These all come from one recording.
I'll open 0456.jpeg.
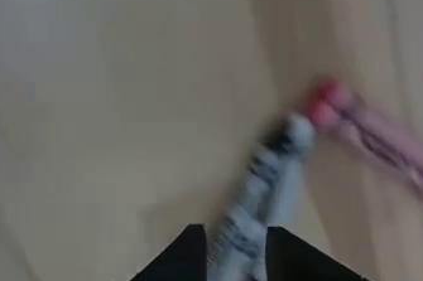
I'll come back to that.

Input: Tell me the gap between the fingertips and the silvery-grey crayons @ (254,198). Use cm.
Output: 5.2 cm.
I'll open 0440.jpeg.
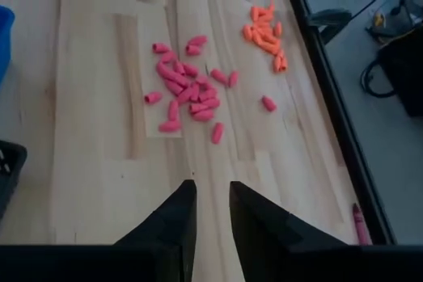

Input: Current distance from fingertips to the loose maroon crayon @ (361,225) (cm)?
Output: 33.7 cm.
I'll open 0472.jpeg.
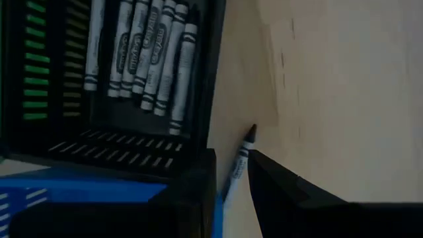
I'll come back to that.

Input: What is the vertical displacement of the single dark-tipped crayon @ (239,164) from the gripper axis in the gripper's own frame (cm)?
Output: Down: 3.2 cm.
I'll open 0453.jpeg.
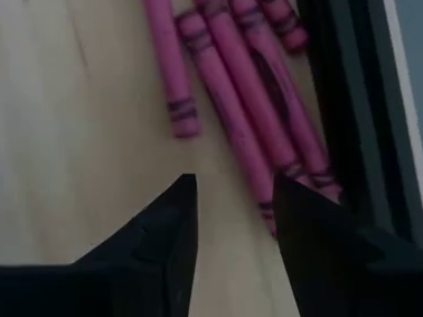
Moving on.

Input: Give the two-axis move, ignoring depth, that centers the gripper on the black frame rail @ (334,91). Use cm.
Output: Right: 3.4 cm / up: 2.3 cm.
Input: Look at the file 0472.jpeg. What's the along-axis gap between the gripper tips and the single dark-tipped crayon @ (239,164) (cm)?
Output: 4.4 cm.
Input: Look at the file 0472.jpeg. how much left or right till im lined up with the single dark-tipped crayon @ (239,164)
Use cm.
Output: Right: 1.0 cm.
